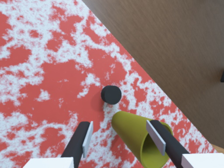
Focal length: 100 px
Question: Need the camera-distance difference: the spot at pixel <34, 98> minus the cup located at <136, 138>.
Answer: The front-to-back separation from the cup located at <136, 138> back to the spot at pixel <34, 98> is 2.5 cm.

Question: What is the distance between the camera and the spot at pixel <208, 56>?
Answer: In camera coordinates, the spot at pixel <208, 56> has a depth of 202.9 cm.

Question: Which sits closer to the camera, the spot at pixel <198, 107> or the spot at pixel <103, 144>, in this frame?
Answer: Of the spot at pixel <198, 107> and the spot at pixel <103, 144>, the one in front from the camera's view is the spot at pixel <103, 144>.

Question: Can you tell how far the cap located at <111, 94> is from the camera?
Answer: The depth of the cap located at <111, 94> is 21.1 cm.

Question: how far is it the spot at pixel <34, 98> to the cap located at <111, 94>
Answer: The distance separating the spot at pixel <34, 98> and the cap located at <111, 94> is roughly 13.6 cm.

Question: Relative to the camera, is the spot at pixel <75, 68> nearer than the spot at pixel <156, 110>?
Answer: Yes.

Question: How far into the scene is the spot at pixel <87, 104>, counting from the camera?
Answer: The scene depth at the spot at pixel <87, 104> is 21.1 cm.

